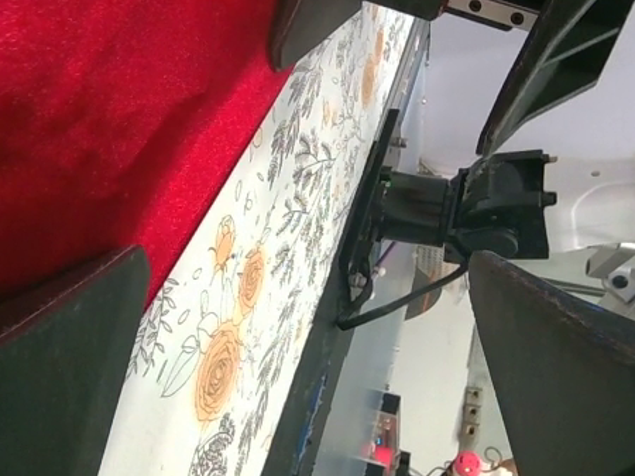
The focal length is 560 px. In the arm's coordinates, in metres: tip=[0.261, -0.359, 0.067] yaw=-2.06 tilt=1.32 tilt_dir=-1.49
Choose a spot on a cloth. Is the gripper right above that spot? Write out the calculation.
Cloth: pixel (72, 0)
Where the gripper would land: (152, 238)
Offset right in the image ≈ -0.023 m
Offset up in the image ≈ 0.066 m
Image right, in the arm's axes = (cos(yaw), sin(yaw)) = (cos(-2.06), sin(-2.06)) = (-0.470, -0.883)
Image up, in the arm's axes = (-sin(yaw), cos(yaw)) = (0.883, -0.470)
Move = offset right × image right + offset up × image up = -0.023 × (-0.470, -0.883) + 0.066 × (0.883, -0.470) = (0.069, -0.011) m
Target = tip + move = (0.261, -0.359) + (0.069, -0.011) = (0.330, -0.370) m
Distance to move = √(0.069² + (-0.011)²) = 0.070 m
Lined up (within 0.02 m)? 0.070 ≥ 0.02, so no
